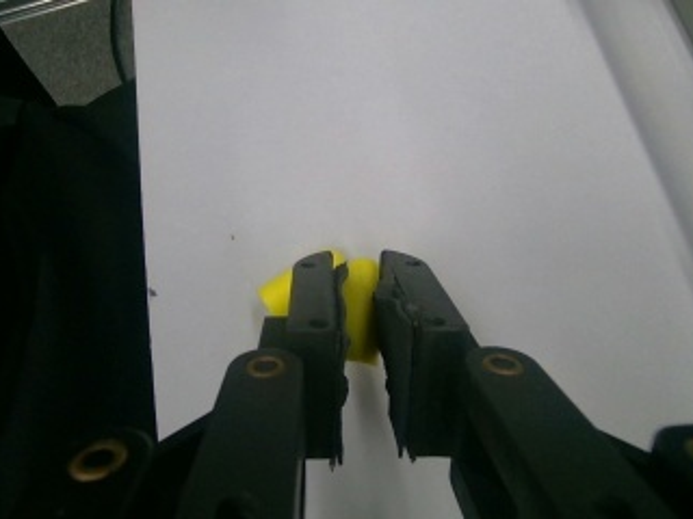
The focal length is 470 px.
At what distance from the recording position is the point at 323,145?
144mm

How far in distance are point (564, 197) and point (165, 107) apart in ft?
0.42

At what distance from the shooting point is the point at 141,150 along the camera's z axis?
5.90 inches

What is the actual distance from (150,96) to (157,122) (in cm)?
1.1

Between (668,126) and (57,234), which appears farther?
(57,234)

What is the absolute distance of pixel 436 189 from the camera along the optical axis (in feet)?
0.45

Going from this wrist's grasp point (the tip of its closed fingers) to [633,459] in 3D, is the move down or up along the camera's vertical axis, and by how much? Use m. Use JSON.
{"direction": "down", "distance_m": 0.017}

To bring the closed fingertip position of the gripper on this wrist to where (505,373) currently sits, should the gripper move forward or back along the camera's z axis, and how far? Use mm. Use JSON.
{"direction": "back", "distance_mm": 45}

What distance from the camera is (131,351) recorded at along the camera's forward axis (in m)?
0.19

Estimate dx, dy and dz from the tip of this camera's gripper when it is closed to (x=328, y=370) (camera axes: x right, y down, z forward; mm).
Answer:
(-5, 11, -38)

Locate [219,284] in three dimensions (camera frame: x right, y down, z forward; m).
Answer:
(-0.037, 0.007, 0.135)

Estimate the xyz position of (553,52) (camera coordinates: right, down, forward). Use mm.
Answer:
(62, -62, 145)

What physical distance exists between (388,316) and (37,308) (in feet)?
0.49

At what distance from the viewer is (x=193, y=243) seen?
5.50 inches

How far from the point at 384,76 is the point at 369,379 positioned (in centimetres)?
9.5

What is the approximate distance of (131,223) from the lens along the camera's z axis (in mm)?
220

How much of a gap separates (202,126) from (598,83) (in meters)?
0.12

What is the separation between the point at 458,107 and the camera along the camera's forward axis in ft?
0.47

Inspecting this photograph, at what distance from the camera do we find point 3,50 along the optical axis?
1.227 ft

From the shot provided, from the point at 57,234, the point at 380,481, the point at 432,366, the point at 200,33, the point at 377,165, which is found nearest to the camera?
the point at 432,366

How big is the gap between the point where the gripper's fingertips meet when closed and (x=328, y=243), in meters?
0.03

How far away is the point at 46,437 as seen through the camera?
0.15 meters

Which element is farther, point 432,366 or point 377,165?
point 377,165

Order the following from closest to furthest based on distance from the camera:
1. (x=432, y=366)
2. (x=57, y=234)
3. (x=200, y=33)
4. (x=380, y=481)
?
(x=432, y=366), (x=380, y=481), (x=200, y=33), (x=57, y=234)

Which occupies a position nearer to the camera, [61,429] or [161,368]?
[161,368]

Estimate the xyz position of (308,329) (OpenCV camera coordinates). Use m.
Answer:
(-0.006, 0.011, 0.075)

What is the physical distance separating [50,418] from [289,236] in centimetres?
10.9
